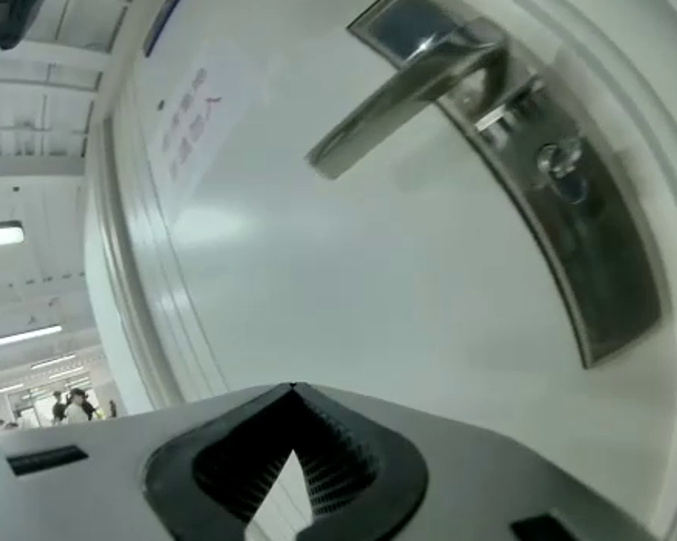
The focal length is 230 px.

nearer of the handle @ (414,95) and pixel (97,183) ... handle @ (414,95)
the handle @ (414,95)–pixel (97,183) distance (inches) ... 42
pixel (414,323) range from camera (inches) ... 7
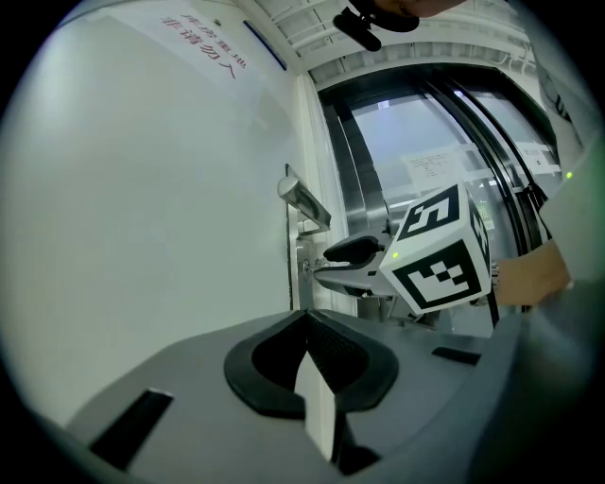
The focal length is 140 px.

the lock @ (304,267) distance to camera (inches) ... 9
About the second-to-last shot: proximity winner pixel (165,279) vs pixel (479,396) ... pixel (479,396)
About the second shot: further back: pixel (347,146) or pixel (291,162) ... pixel (347,146)
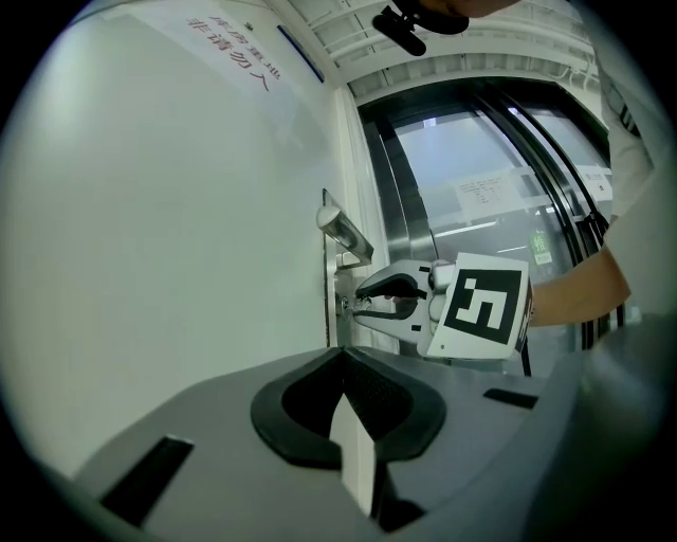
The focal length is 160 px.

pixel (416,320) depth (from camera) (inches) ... 6
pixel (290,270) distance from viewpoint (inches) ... 7
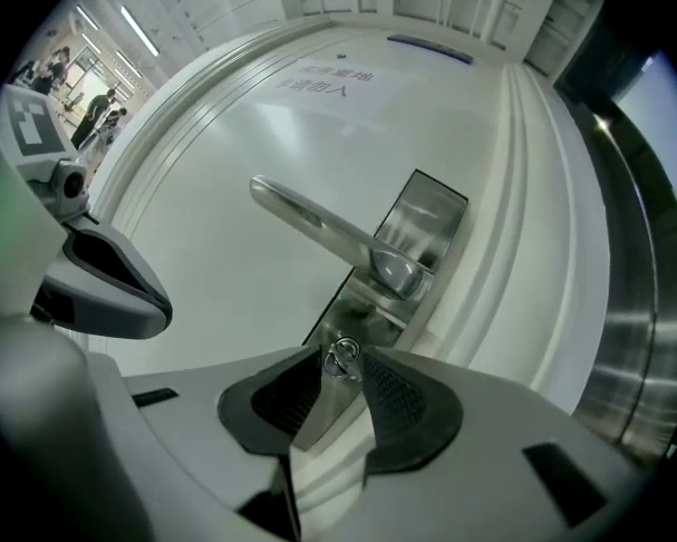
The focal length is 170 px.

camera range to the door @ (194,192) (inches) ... 8
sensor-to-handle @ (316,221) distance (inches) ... 4
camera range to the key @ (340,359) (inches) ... 5
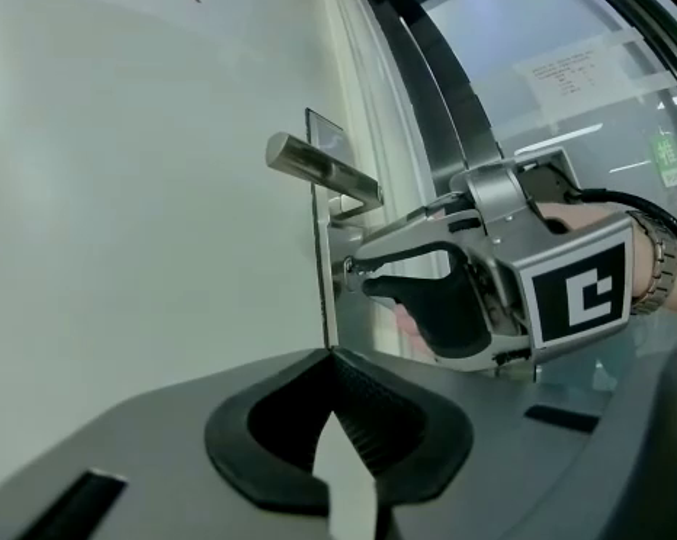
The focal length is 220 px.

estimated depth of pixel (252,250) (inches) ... 7
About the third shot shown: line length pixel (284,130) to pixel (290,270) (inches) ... 8
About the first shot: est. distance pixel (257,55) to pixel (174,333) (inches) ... 21
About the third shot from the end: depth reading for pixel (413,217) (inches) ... 27
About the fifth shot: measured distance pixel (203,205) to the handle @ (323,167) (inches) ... 4
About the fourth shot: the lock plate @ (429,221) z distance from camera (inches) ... 6
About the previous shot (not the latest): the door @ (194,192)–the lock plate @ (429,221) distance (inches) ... 13
